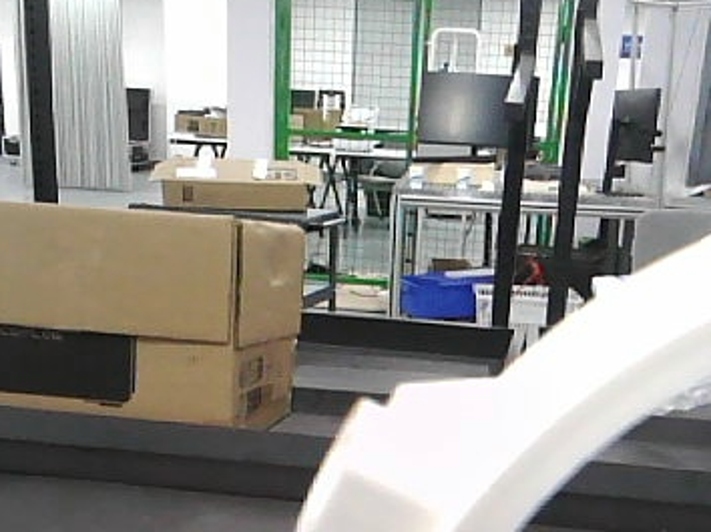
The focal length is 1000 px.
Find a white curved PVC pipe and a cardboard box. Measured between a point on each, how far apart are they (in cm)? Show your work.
White curved PVC pipe: pixel (428, 480), depth: about 8.4 cm
Cardboard box: pixel (161, 316), depth: about 102.5 cm
Difference in the image plane: about 25.9 cm
Depth difference = 102.5 - 8.4 = 94.1 cm
Total distance = sqrt(difference in the image plane^2 + depth difference^2) = sqrt(25.9^2 + 94.1^2) = 97.6 cm
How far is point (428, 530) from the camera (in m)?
0.081
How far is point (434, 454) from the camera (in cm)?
8.6
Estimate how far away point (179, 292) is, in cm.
101.8
